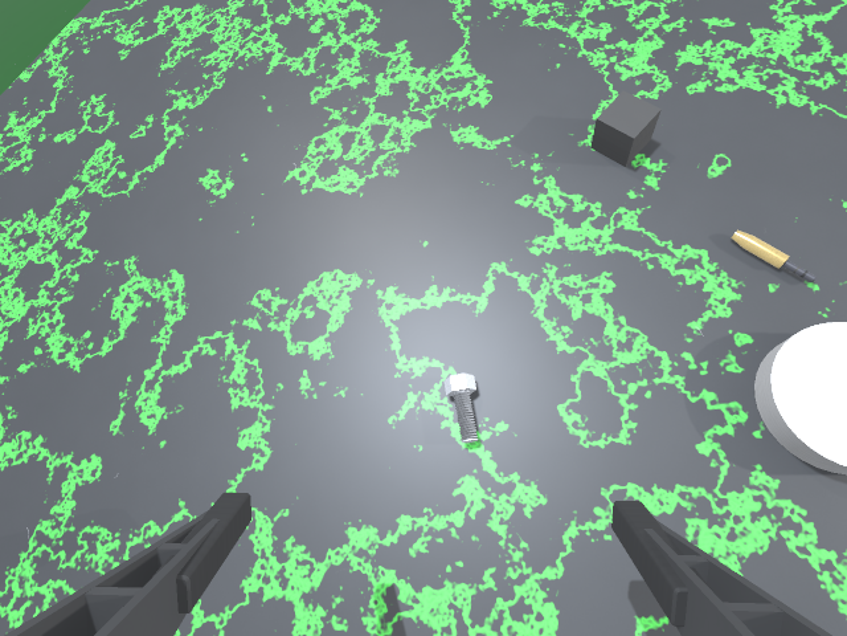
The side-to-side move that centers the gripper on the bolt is 1.4 centimetres right.
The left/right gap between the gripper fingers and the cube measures 9.6 centimetres right.
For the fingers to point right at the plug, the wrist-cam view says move up.
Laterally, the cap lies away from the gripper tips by 14.8 centimetres right.
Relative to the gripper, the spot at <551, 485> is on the right.
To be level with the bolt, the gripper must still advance 9.8 centimetres.
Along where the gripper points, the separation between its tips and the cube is 14.2 centimetres.
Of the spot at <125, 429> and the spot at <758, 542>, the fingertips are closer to the spot at <758, 542>.
